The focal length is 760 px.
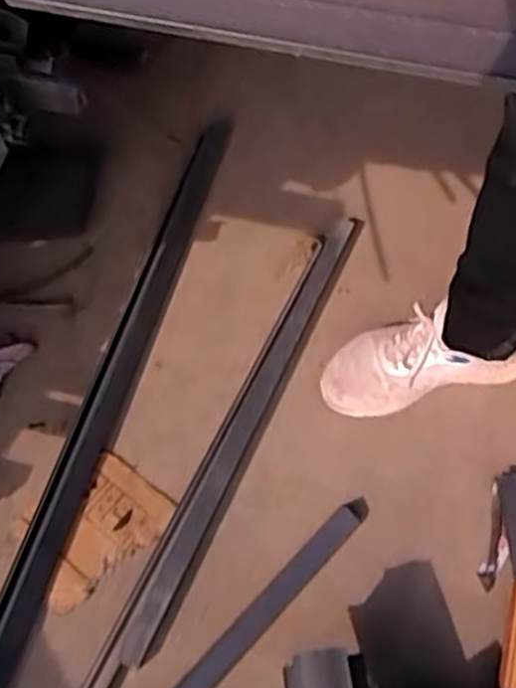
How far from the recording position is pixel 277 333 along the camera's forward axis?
105.0 centimetres

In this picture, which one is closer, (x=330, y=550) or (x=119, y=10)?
(x=119, y=10)

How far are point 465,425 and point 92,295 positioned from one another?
1.822ft

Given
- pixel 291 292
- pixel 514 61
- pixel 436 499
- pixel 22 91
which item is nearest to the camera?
pixel 514 61

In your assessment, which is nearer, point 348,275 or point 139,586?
point 139,586

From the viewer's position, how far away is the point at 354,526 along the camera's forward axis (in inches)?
37.63

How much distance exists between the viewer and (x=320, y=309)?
1083 millimetres

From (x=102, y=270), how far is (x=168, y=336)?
14.7cm

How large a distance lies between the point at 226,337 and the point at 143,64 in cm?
53.7

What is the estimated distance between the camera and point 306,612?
36.08 inches

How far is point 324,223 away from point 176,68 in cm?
38.8

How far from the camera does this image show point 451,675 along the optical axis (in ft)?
2.930

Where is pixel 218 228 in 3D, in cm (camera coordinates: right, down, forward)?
(-6.0, -17.9, 115.5)

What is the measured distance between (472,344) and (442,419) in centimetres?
13.8

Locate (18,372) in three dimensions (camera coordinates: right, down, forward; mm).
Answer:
(-328, 36, 1077)

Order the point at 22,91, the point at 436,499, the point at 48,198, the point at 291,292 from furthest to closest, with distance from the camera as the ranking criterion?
1. the point at 48,198
2. the point at 291,292
3. the point at 436,499
4. the point at 22,91

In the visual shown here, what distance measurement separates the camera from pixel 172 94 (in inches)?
49.01

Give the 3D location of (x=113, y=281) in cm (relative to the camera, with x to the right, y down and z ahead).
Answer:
(-20.9, -9.3, 112.1)

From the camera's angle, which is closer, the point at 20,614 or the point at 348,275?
the point at 20,614

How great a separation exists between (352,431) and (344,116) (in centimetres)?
52.7

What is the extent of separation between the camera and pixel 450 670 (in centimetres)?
89.7

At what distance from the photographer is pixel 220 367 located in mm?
1068

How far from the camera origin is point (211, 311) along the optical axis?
1105 millimetres
